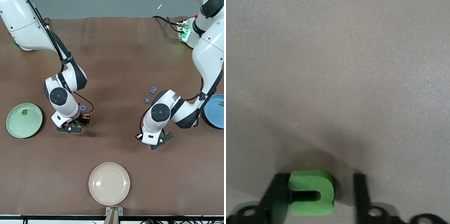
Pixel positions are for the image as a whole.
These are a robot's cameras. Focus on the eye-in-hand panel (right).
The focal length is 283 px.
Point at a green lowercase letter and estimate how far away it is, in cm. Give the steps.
Position in the image: (312, 191)
Endpoints: (311, 170), (311, 215)
Size in the image = 215 - 170 = 45 px
Actual size: about 2.4 cm
Depth = focal length * actual size / size in the image = 283 * 2.4 / 45 = 15.1 cm
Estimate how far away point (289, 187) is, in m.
0.150
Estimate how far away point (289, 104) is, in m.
0.148
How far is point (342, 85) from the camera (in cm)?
14.6
